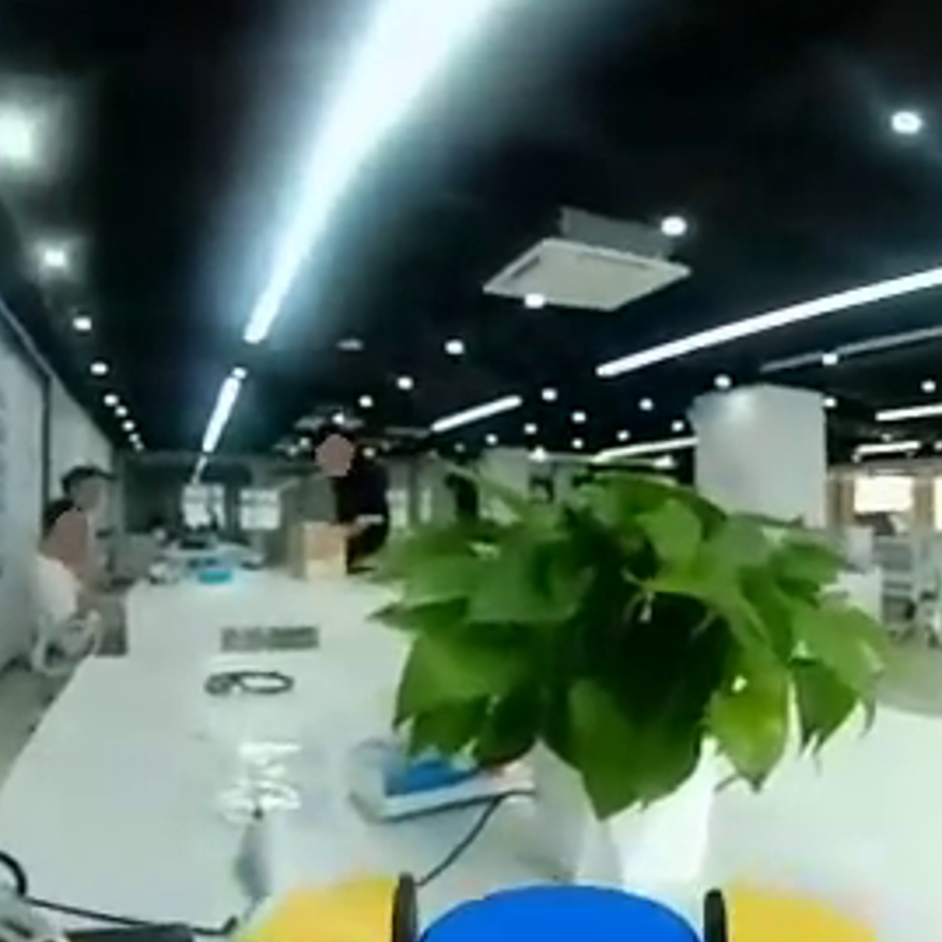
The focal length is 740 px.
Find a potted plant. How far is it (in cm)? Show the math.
Pixel: (635, 639)
Endpoints: (485, 766), (753, 519)
Apparent size = √((753 − 485)² + (766 − 519)²) = 364 px
Real size ≈ 24.0 cm
Distance = focal length × real size ÷ apparent size = 740 × 24.0 ÷ 364 = 48.8 cm
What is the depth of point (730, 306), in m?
4.450
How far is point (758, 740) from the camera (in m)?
0.410
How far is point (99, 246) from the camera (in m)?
3.430
